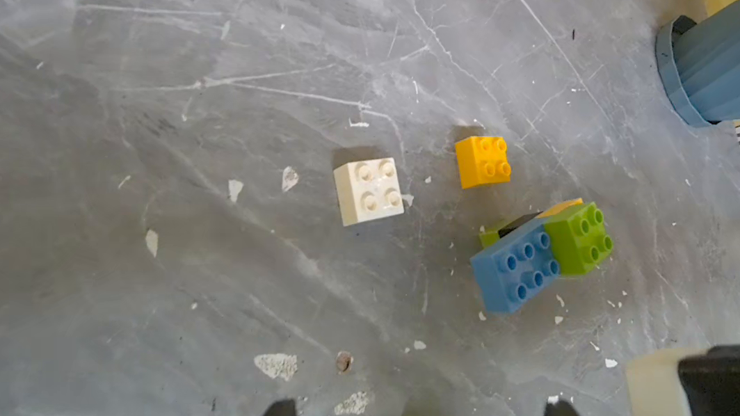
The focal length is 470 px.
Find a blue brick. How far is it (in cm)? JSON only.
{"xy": [514, 267], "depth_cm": 25.6}
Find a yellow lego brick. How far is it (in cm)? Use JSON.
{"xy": [481, 154], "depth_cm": 32.1}
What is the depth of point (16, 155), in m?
0.190
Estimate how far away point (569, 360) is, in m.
0.358
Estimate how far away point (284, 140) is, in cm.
26.0
